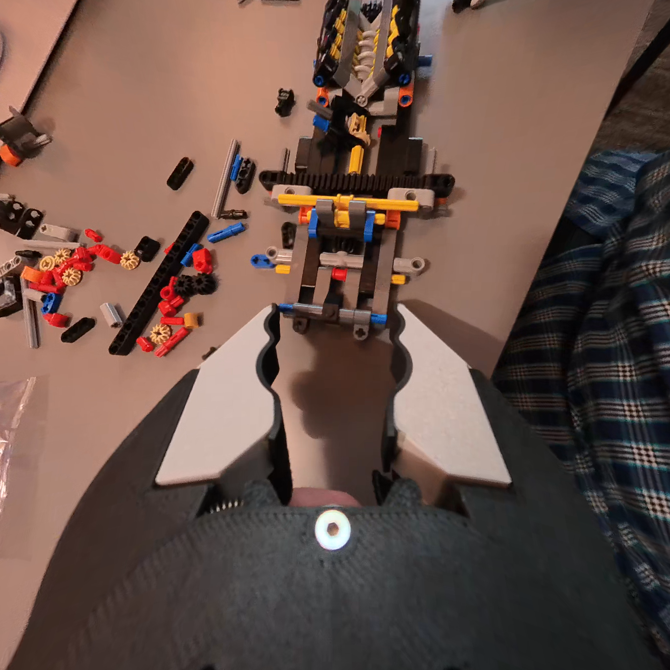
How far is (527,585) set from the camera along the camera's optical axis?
0.043m

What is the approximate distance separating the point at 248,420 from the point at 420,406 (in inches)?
1.84

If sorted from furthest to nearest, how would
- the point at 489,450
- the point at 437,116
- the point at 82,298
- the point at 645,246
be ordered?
1. the point at 82,298
2. the point at 437,116
3. the point at 645,246
4. the point at 489,450

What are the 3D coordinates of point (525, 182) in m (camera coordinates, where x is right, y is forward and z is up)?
(0.103, 0.152, 0.082)

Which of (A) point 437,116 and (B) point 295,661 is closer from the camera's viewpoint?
(B) point 295,661

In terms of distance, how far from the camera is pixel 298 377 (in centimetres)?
15.7

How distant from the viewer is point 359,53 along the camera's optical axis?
0.158 m

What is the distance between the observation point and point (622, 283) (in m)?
0.147

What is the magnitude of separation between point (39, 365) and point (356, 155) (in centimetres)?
24.6

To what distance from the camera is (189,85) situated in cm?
20.4

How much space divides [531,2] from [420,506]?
275 mm

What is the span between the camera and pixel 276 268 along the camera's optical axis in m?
0.167

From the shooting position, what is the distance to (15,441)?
0.182m

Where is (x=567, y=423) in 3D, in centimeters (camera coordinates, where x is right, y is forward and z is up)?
(13.4, 16.2, -5.1)

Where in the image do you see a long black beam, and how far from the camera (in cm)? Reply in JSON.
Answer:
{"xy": [159, 282], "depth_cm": 17.3}

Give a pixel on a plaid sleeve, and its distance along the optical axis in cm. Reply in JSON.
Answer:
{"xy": [598, 326], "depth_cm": 15.2}

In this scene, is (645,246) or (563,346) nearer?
(645,246)

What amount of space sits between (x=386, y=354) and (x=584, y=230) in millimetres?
206

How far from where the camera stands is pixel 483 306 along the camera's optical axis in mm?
146
